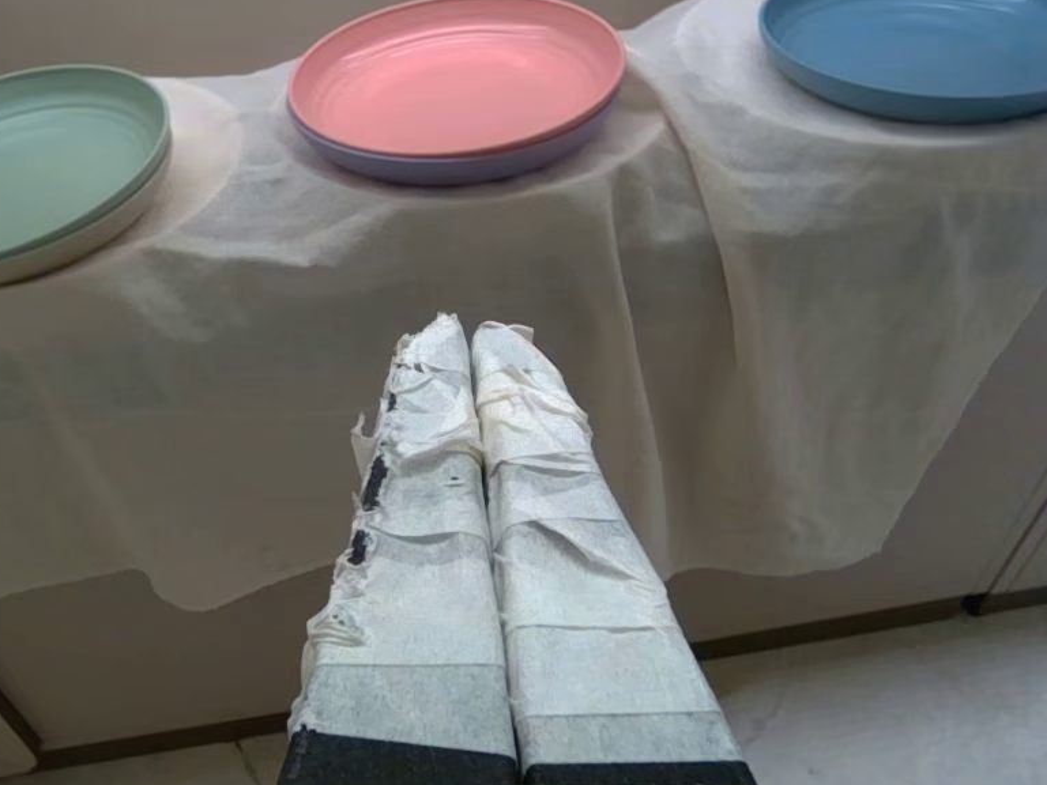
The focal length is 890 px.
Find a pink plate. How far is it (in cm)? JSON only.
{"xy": [463, 74], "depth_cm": 56.0}
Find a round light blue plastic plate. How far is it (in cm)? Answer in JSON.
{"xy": [8, 162], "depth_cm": 53.2}
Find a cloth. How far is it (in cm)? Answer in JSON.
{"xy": [87, 418], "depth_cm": 47.5}
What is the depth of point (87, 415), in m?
0.474
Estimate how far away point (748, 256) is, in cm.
48.1
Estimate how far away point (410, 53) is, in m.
0.585
